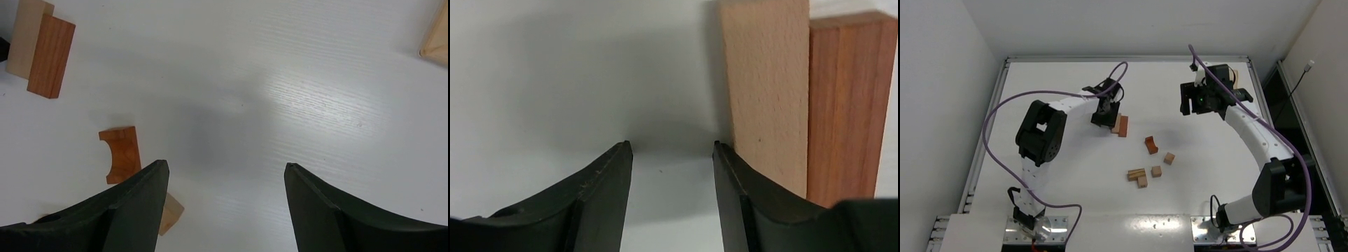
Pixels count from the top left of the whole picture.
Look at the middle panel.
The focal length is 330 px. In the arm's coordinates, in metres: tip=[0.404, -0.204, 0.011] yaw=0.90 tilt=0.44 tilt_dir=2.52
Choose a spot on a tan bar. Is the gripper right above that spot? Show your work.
Tan bar: at (767, 91)
Where the gripper would land: (670, 148)
Offset right in the image ≈ 0.037 m
Offset up in the image ≈ 0.034 m
Image right, in the arm's axes = (cos(yaw), sin(yaw)) = (cos(0.90), sin(0.90)) = (0.622, 0.783)
Image up, in the arm's axes = (-sin(yaw), cos(yaw)) = (-0.783, 0.622)
Move = offset right × image right + offset up × image up = 0.037 × (0.622, 0.783) + 0.034 × (-0.783, 0.622) = (-0.004, 0.050) m
Target = tip + move = (0.404, -0.204) + (-0.004, 0.050) = (0.400, -0.154) m
Length of the move = √((-0.004)² + 0.050²) = 0.050 m
Lined up (within 0.02 m)? 0.050 ≥ 0.02, so no
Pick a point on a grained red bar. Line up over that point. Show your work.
Grained red bar: at (850, 108)
Where the gripper would land: (670, 148)
Offset right in the image ≈ 0.069 m
Offset up in the image ≈ 0.027 m
Image right, in the arm's axes = (cos(yaw), sin(yaw)) = (cos(0.90), sin(0.90)) = (0.622, 0.783)
Image up, in the arm's axes = (-sin(yaw), cos(yaw)) = (-0.783, 0.622)
Move = offset right × image right + offset up × image up = 0.069 × (0.622, 0.783) + 0.027 × (-0.783, 0.622) = (0.022, 0.071) m
Target = tip + move = (0.404, -0.204) + (0.022, 0.071) = (0.426, -0.133) m
Length of the move = √(0.022² + 0.071²) = 0.074 m
Lined up before the move (within 0.02 m)? 0.074 ≥ 0.02, so no
